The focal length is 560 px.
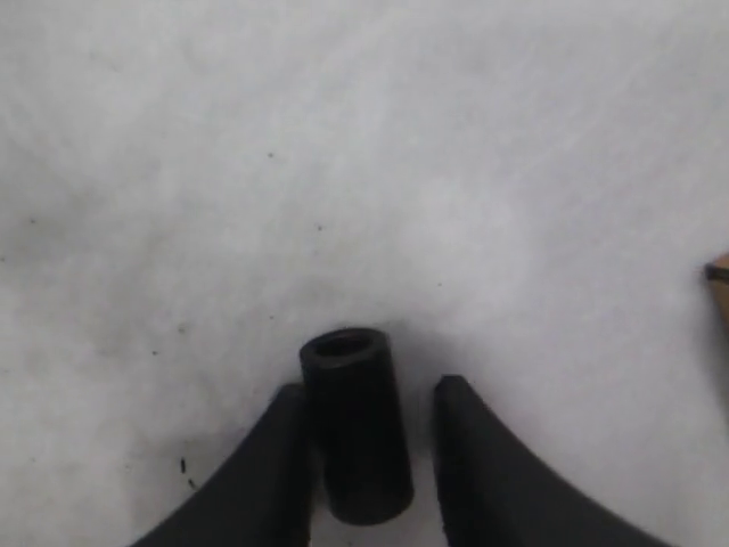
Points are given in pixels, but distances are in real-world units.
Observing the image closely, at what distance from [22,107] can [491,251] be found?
0.088 m

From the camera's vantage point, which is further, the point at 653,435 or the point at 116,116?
the point at 653,435

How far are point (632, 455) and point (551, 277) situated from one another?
1.80 inches

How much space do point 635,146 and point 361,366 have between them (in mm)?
66

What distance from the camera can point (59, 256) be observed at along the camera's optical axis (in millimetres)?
103

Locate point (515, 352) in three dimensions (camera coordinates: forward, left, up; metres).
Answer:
(0.115, -0.030, -0.021)

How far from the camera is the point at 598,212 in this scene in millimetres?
109

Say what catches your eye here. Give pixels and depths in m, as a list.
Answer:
- black sleeve (357, 424): 0.099 m

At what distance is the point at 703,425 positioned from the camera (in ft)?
0.403

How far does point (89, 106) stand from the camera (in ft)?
0.322

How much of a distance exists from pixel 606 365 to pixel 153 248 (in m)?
0.093

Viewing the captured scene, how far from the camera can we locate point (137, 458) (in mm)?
113

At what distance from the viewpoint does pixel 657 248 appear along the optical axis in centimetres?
11.2

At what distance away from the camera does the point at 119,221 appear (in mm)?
102

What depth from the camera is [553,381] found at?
0.384ft

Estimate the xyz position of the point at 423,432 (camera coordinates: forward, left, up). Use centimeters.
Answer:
(11.7, -1.2, -3.8)
